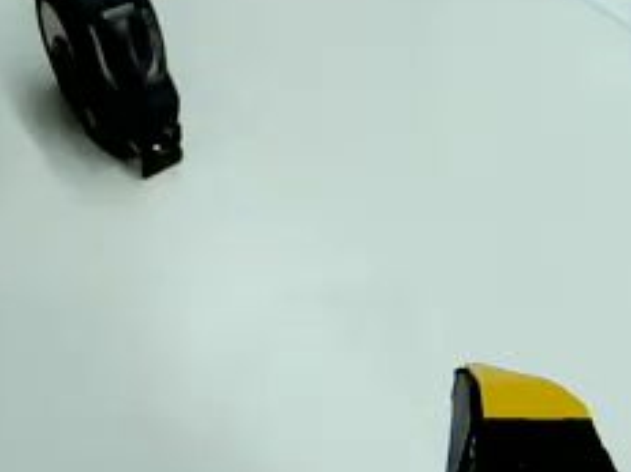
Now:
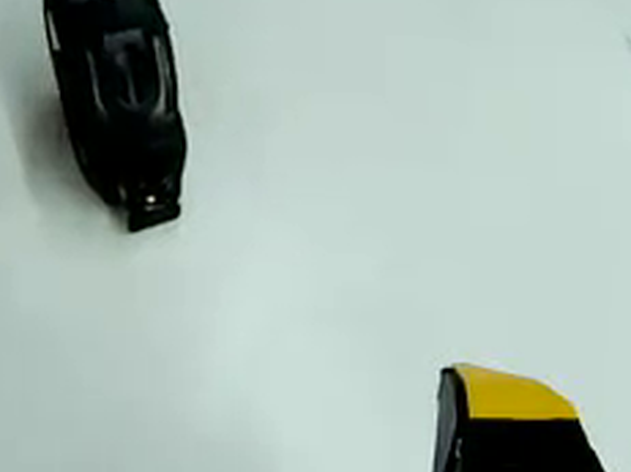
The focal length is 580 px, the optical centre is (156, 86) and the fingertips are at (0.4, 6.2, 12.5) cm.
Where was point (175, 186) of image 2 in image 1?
[175, 134]
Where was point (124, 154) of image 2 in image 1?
[128, 114]
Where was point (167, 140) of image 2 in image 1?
[162, 97]
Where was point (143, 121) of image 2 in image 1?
[141, 82]
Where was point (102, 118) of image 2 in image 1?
[109, 82]
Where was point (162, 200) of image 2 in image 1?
[166, 147]
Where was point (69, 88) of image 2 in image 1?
[74, 63]
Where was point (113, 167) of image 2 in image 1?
[120, 127]
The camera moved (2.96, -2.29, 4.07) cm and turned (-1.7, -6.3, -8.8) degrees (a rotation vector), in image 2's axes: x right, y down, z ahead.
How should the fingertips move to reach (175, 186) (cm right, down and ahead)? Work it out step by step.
Match in image 1: (175, 134)
Lens distortion: small
With the camera's turn undone = (175, 134) rotated by (1.7, 6.3, 8.8) degrees = (233, 124)
Shift in y = 124 - 186 = -62 px
Pixels from centre = 124 - 86 = 38 px
Depth = (focal length * move down - pixels from centre * move ahead) / shift = (580 * (-2.29) - 38 * 4.07) / (-62) = (-1328.2 - 154.66) / (-62) = -1482.86 / (-62) = 23.9 cm
Right of the camera = (x - centre x) * depth / focal length = (175 - 156) * 23.9 / 580 = 0.8 cm
Down from the camera = (y - centre y) * depth / focal length = (186 - 86) * 23.9 / 580 = 4.1 cm
Offset = (right, down, depth) - fingertips = (0.8, 4.1, 23.9) - (0.4, 6.2, 12.5) = (0.4, -2.1, 11.4) cm
Would the fingertips close on that exact spot? no
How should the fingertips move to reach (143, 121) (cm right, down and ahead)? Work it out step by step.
Match in image 1: (141, 82)
Lens distortion: small
With the camera's turn undone = (141, 82) rotated by (1.7, 6.3, 8.8) degrees = (207, 67)
Shift in x = 207 - 143 = 64 px
Pixels from centre = 207 - 156 = 51 px
Depth = (focal length * move right - pixels from centre * move ahead) / shift = (580 * 2.96 - 51 * 4.07) / 64 = (1716.8 - 207.57) / 64 = 1509.23 / 64 = 23.6 cm
Right of the camera = (x - centre x) * depth / focal length = (143 - 156) * 23.6 / 580 = -0.5 cm
Down from the camera = (y - centre y) * depth / focal length = (121 - 86) * 23.6 / 580 = 1.4 cm
Offset = (right, down, depth) - fingertips = (-0.5, 1.4, 23.6) - (0.4, 6.2, 12.5) = (-0.9, -4.8, 11.1) cm
Would the fingertips close on that exact spot? no
